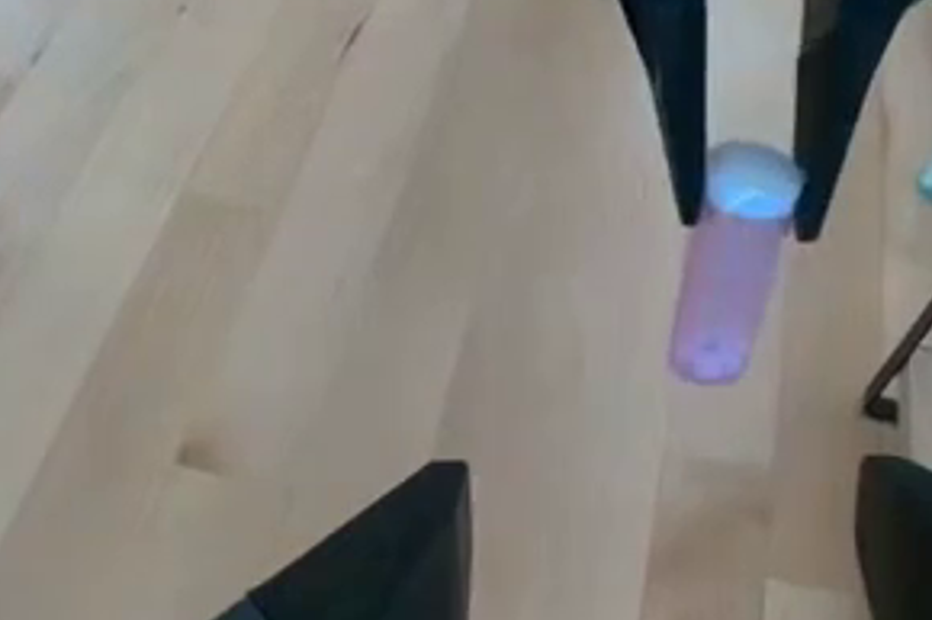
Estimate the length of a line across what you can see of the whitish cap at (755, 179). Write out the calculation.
Real size ≈ 2.3 cm
Edges: (708, 179), (798, 179)
Size in pixels = 798 - 708 = 90 px
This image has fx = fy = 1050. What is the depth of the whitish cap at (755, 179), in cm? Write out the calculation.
Depth = focal length × real size / size in pixels = 1050 × 2.3 / 90 = 26.8 cm
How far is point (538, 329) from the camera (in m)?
0.466
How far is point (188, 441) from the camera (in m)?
0.411
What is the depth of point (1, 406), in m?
0.406
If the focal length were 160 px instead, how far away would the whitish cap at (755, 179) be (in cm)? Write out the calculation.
Depth = focal length × real size / size in pixels = 160 × 2.3 / 90 = 4.1 cm
